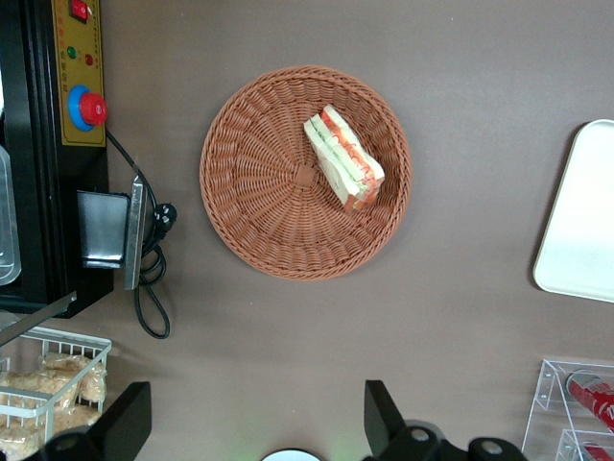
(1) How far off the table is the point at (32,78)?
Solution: 0.146 m
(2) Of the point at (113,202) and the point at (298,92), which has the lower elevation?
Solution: The point at (298,92)
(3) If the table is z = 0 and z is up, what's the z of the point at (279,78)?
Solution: 0.055 m
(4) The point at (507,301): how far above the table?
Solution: 0.000 m
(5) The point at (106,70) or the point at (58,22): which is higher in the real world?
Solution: The point at (58,22)
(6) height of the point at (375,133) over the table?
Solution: 0.028 m
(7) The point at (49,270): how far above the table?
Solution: 0.145 m
